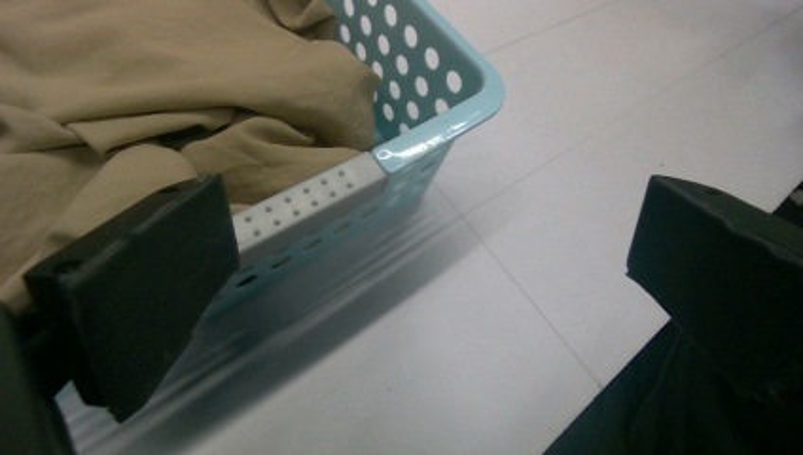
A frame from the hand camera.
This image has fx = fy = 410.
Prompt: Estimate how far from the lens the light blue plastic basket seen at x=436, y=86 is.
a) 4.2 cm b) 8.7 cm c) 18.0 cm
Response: c)

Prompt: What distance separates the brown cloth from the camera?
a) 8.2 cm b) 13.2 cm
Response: b)

